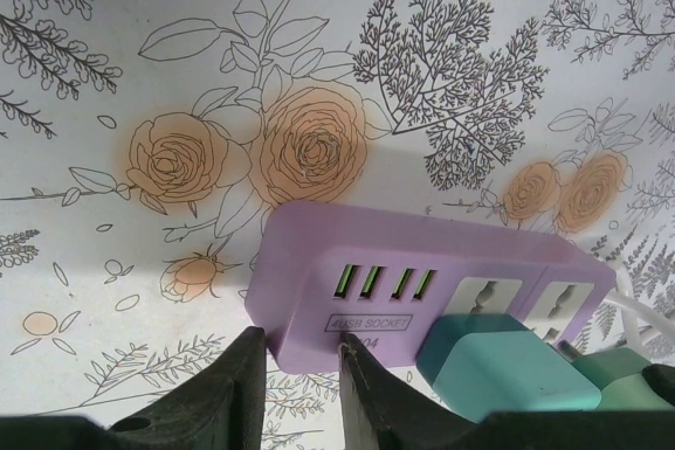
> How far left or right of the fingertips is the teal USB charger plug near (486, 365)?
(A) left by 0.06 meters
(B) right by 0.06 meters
(B) right by 0.06 meters
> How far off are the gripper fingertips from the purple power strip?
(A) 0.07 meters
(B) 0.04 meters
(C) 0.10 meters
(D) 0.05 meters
(B) 0.04 meters
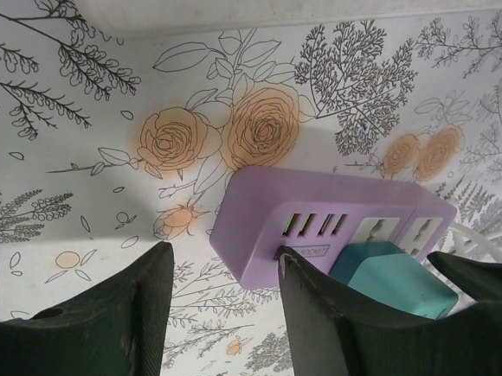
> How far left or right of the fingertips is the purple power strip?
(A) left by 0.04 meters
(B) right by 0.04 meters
(B) right by 0.04 meters
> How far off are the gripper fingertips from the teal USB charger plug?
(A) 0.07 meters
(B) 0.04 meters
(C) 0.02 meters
(A) 0.07 meters
